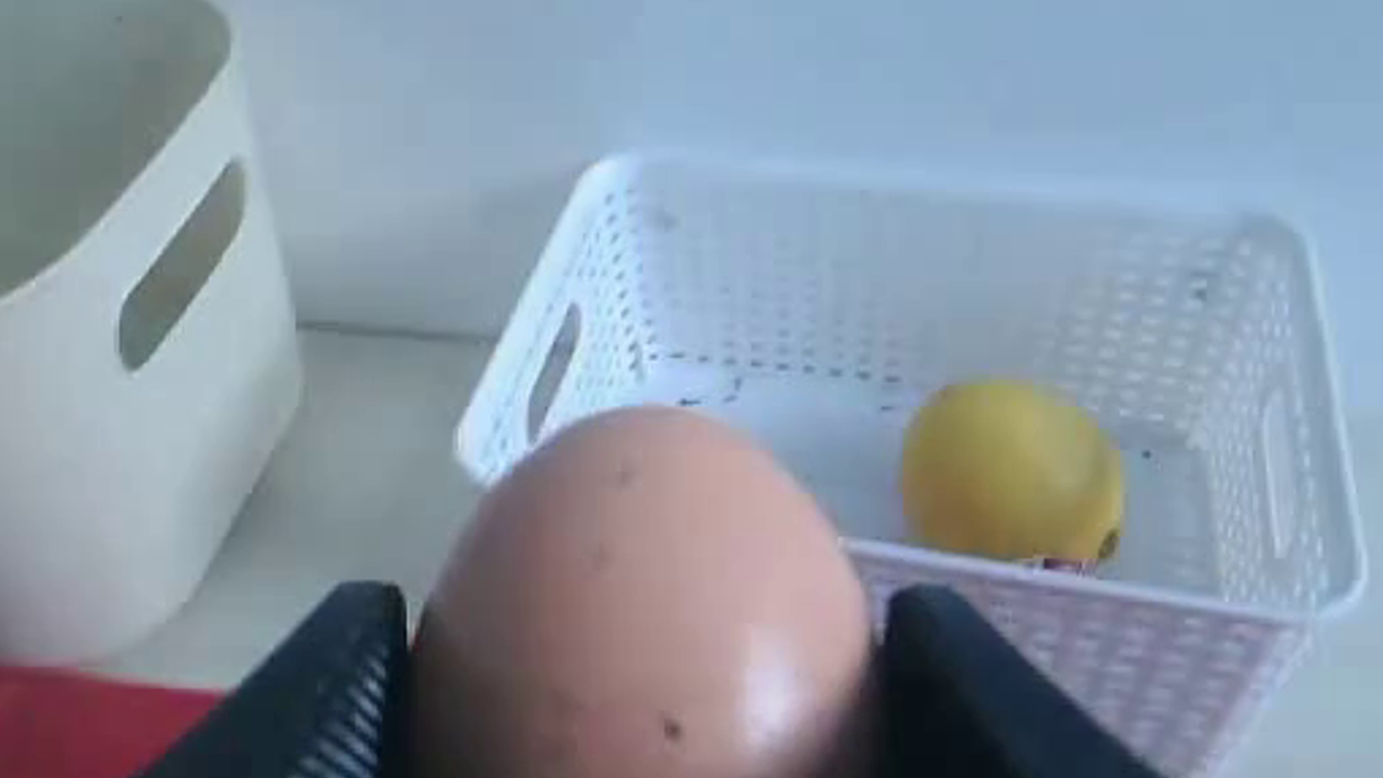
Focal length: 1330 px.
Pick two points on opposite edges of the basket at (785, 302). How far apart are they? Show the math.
Physical size ~ 23.3 cm
Edge pixels: (563, 216), (1361, 557)
Apparent size = sqrt((1361 - 563)**2 + (557 - 216)**2) = 868 px
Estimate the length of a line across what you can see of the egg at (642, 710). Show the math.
Physical size ~ 3.6 cm
Edge pixels: (413, 710), (877, 710)
Apparent size = 877 - 413 = 464 px
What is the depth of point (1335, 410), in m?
0.33
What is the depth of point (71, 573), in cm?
37.5
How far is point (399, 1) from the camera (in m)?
0.42
